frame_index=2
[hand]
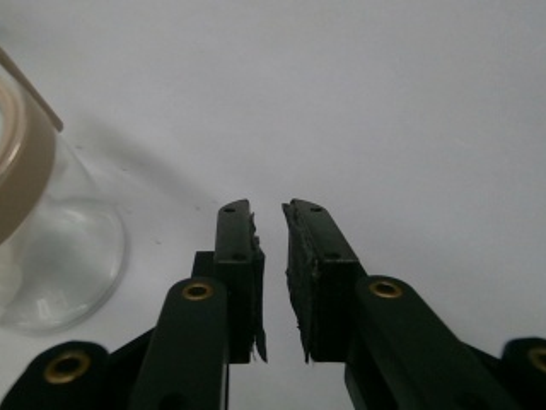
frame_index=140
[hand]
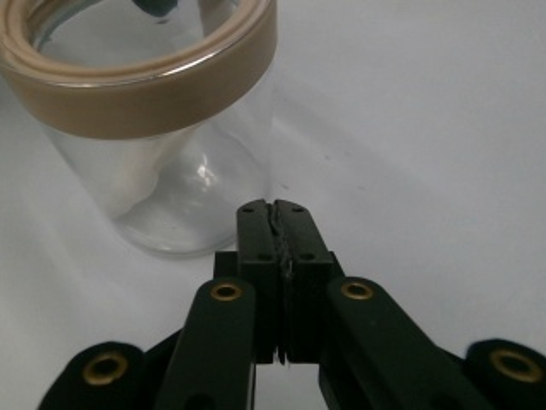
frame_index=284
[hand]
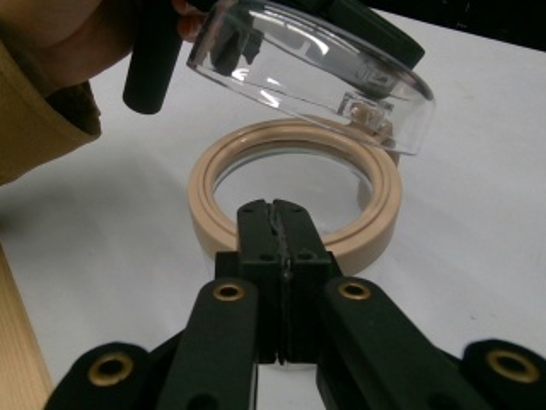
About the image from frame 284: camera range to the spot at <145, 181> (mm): 277
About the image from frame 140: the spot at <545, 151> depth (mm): 192
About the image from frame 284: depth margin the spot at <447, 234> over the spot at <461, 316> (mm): 37
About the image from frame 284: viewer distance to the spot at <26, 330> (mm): 195
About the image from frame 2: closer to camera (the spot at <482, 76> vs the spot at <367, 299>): spot at <367, 299>
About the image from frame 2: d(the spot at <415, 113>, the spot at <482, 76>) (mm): 54
